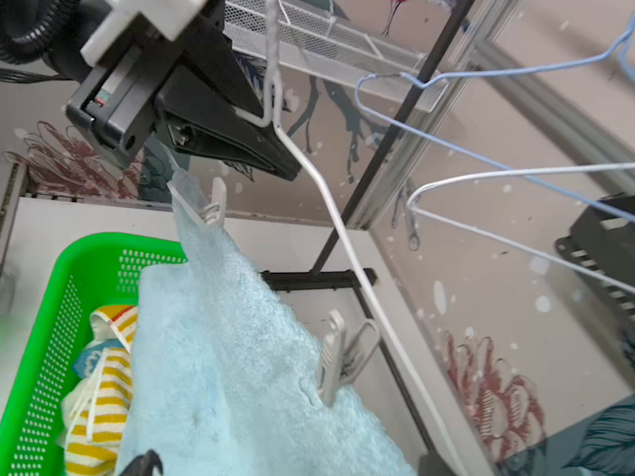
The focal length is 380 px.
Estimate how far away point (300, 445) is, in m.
0.24
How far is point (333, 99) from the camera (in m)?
0.74
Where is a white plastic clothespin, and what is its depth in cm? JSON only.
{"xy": [341, 366], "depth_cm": 21.7}
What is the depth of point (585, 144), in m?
0.53
